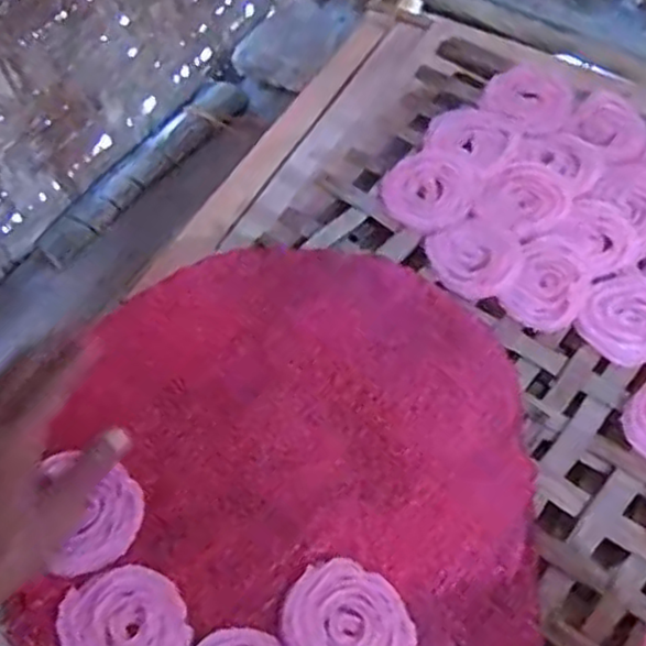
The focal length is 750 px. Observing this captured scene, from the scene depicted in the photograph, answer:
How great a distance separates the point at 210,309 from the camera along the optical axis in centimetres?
54.9

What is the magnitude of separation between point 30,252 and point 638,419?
59.3cm

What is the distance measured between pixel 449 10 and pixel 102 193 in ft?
1.575

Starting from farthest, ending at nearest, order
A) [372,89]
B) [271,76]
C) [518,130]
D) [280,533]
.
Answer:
1. [271,76]
2. [372,89]
3. [518,130]
4. [280,533]

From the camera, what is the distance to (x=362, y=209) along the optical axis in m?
0.621

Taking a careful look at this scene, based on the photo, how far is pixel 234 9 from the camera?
34.25 inches

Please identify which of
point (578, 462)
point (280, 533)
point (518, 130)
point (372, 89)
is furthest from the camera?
point (372, 89)

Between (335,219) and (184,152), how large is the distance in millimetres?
295

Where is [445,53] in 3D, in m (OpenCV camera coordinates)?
(0.114, -0.252, 0.711)

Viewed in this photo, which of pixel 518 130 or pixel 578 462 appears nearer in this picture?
pixel 578 462

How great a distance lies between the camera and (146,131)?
0.843 metres

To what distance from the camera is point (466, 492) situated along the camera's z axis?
0.500 metres

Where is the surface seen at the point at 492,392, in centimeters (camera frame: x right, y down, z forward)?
(11.8, 4.8, 53.9)

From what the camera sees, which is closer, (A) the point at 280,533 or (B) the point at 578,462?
(A) the point at 280,533

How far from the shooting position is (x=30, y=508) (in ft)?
1.250

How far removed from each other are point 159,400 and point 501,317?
262mm

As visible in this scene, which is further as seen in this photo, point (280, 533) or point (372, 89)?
point (372, 89)

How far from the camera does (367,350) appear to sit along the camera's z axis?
0.548 metres

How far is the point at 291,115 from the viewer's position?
0.720 meters

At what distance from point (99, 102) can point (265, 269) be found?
31.8cm

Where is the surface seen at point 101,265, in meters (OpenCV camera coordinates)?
(-0.234, -0.061, 0.780)

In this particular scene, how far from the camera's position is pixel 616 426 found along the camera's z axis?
0.545 metres

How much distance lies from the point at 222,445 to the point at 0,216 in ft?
1.238
